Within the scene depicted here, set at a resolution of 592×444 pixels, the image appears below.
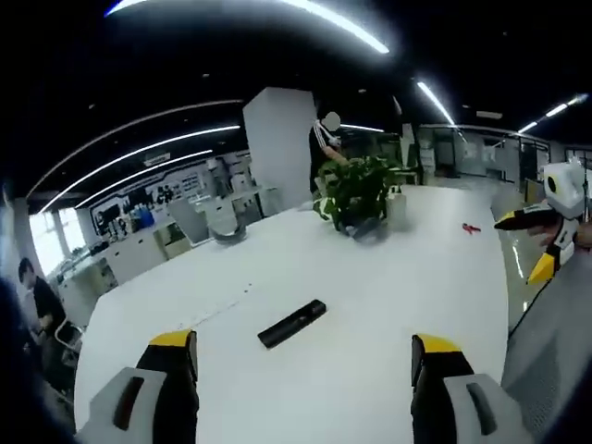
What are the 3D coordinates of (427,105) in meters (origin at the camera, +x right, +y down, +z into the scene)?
(3.050, -3.308, 3.345)

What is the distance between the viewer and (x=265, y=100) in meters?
2.338

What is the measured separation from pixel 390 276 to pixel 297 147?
2.742 metres

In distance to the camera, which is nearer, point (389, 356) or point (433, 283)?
point (389, 356)

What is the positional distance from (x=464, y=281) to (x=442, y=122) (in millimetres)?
5538

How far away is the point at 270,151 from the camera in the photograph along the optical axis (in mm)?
2760

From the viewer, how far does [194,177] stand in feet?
14.258

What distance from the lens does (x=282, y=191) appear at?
116.07 inches

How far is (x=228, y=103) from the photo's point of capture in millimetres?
3038

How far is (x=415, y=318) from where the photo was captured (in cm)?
30.6

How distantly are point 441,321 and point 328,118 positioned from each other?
1.636 m

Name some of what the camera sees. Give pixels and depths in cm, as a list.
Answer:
- table (388,305): 35.7 cm

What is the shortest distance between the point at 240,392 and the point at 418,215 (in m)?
0.917

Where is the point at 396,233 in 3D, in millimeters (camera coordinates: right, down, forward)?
(329, -15, 660)

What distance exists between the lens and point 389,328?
0.303 meters

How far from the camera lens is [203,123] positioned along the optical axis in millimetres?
3344

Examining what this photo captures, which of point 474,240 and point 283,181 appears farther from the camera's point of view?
point 283,181

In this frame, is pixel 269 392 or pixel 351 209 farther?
pixel 351 209
